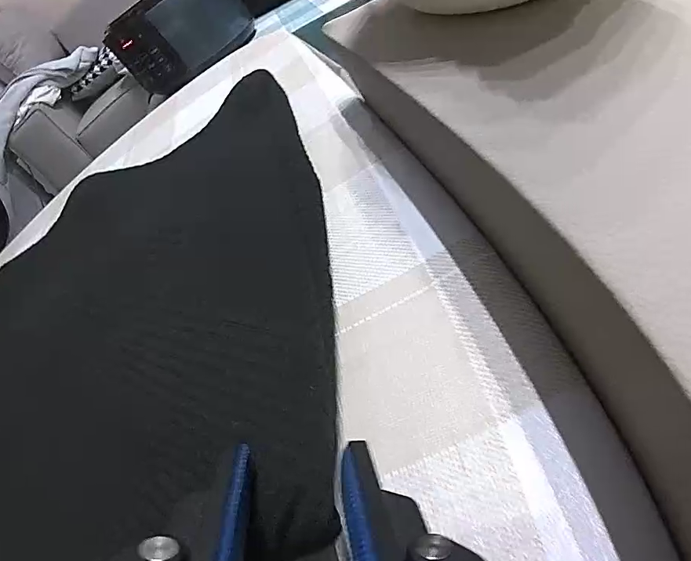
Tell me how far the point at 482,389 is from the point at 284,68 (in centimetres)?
40.9

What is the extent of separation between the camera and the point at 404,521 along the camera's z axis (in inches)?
3.64

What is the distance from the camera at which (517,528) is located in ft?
0.401

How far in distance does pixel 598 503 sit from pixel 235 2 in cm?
120.7

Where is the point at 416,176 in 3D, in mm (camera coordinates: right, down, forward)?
(39, -56, 252)

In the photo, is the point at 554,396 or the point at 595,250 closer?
the point at 595,250

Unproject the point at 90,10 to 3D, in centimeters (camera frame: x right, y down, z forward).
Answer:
(-130.5, -152.3, 202.3)

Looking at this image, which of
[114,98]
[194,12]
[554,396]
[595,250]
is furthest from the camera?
[114,98]

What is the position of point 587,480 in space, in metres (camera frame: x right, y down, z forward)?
(0.075, 0.057, 0.122)

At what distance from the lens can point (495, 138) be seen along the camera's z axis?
143mm

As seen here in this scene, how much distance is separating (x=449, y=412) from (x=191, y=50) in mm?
1051

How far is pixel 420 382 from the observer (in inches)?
6.79

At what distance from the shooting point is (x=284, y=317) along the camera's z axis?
216 mm

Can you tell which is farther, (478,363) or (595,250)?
(478,363)

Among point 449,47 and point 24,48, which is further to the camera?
point 24,48

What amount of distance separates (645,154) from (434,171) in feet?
0.436

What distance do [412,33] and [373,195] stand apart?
91 mm

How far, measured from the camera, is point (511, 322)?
17.1cm

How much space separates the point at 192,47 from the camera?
0.955 metres

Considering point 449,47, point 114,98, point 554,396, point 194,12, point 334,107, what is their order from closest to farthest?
point 554,396 < point 449,47 < point 334,107 < point 194,12 < point 114,98

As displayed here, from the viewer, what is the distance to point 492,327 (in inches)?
6.85

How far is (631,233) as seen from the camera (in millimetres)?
100

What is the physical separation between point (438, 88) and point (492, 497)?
14.9 cm
